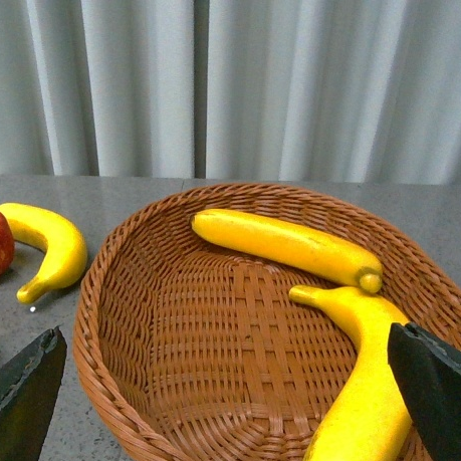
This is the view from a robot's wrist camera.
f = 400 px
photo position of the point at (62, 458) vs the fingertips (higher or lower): Lower.
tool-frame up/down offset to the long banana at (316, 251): 11 cm down.
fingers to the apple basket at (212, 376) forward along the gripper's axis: 12 cm.
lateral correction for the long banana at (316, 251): Right.
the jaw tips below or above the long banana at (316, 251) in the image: Below.
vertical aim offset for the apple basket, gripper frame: 14 cm down.
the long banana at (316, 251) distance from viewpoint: 34 cm.
